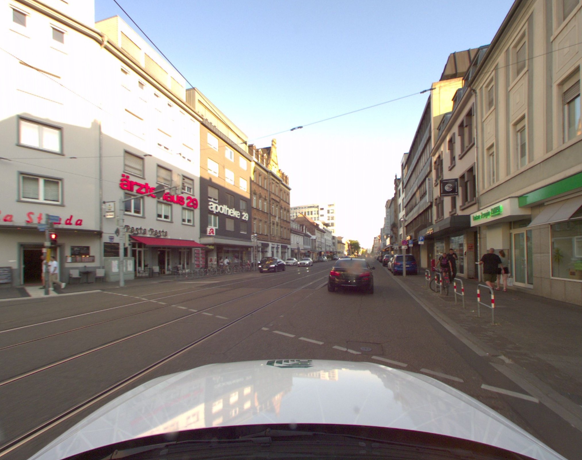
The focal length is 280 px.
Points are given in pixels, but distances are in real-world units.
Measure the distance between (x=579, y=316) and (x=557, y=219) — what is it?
9.87 ft

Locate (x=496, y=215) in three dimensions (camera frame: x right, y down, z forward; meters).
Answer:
(8.70, -0.58, 12.15)

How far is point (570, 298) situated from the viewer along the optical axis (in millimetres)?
8615

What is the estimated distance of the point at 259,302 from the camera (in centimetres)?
912

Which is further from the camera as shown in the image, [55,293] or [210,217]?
[210,217]

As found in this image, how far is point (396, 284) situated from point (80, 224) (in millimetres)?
18542

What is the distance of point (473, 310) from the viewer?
25.5ft

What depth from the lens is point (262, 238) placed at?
4591 centimetres

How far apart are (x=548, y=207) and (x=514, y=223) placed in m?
3.71

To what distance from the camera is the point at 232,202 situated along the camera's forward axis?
36.9 meters

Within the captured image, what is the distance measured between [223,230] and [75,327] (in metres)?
28.1

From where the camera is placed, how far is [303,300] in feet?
30.8

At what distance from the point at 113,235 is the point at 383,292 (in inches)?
715

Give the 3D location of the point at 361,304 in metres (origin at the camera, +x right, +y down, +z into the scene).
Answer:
(2.26, 2.40, 8.94)

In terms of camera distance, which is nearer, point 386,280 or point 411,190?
point 386,280

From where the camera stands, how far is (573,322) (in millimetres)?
6266

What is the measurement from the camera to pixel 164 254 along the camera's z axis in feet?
97.8

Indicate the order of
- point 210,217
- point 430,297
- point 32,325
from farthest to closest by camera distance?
1. point 210,217
2. point 430,297
3. point 32,325

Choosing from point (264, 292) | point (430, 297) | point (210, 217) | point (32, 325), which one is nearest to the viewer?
point (32, 325)

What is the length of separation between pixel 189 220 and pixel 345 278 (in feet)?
74.9

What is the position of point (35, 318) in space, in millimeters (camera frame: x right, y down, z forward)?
(-6715, 2289, 7022)

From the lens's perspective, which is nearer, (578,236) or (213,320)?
(213,320)

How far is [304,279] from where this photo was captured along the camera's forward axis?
59.4 ft
